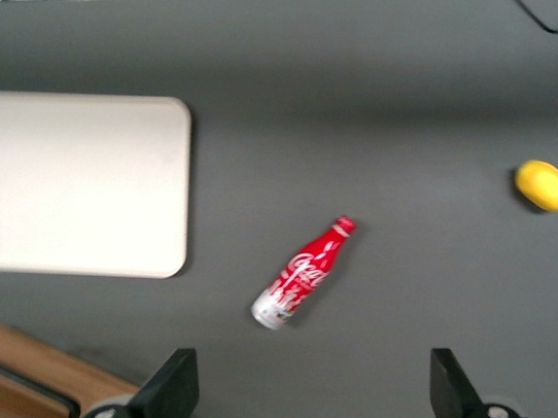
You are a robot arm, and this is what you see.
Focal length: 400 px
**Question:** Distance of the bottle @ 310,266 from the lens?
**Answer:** That's 54.8 centimetres.

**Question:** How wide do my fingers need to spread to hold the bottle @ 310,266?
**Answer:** 5.2 centimetres wide.

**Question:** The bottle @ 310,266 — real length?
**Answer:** Roughly 19.1 centimetres.

